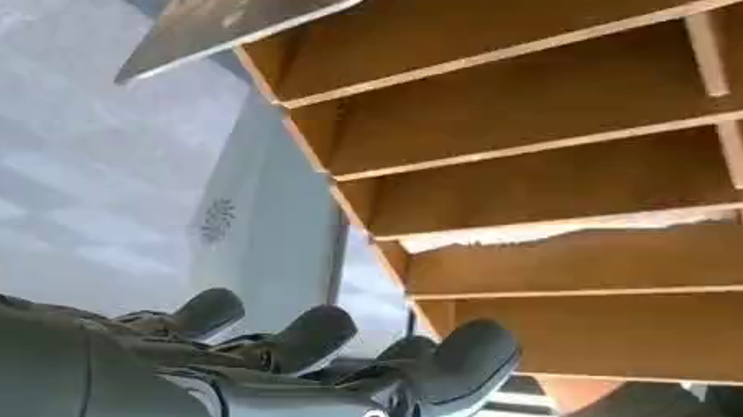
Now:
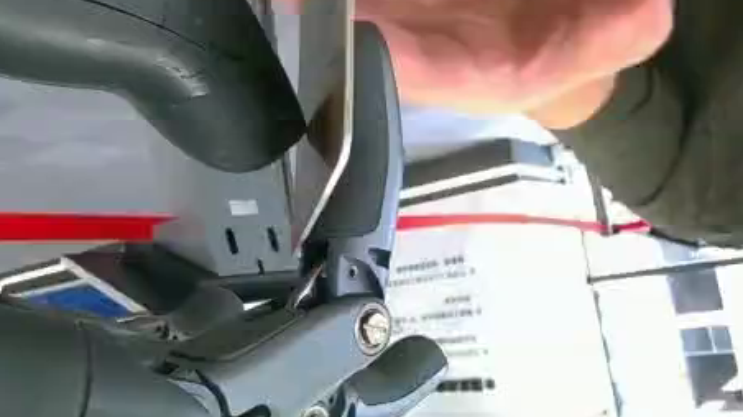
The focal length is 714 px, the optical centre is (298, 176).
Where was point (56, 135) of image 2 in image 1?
[111, 238]
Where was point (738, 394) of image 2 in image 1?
out of view
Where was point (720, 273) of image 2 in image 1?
out of view
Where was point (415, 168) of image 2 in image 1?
hidden
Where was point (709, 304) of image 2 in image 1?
out of view
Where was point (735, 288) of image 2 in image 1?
out of view
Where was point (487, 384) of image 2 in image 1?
out of view
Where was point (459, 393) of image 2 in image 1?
out of view
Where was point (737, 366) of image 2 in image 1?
out of view
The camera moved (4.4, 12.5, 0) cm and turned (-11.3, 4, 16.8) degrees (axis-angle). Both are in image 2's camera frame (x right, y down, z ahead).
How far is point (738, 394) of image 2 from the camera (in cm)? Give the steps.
In image 1: out of view, so can't triangulate
Depth by eye ≈ 482.2 cm
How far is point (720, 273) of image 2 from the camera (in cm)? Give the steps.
In image 1: out of view, so can't triangulate
Depth by eye ≈ 503.2 cm
